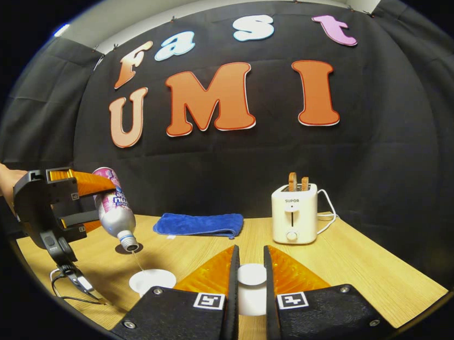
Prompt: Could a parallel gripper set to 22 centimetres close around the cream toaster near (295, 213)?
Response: Yes.

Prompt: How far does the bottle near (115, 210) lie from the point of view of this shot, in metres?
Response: Around 0.215 metres.

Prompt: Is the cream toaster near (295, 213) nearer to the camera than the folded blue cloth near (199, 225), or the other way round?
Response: The cream toaster.

